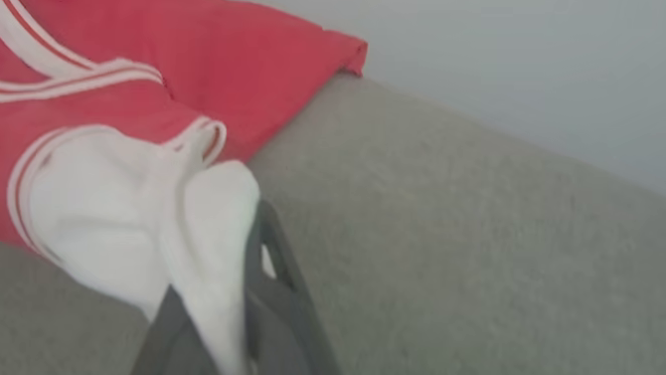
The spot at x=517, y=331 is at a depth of 0.237 meters.
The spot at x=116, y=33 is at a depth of 0.272 meters.
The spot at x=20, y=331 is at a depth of 0.195 meters.
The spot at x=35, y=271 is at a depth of 0.208 meters.
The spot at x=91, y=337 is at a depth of 0.199 meters.
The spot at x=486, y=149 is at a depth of 0.298 meters.
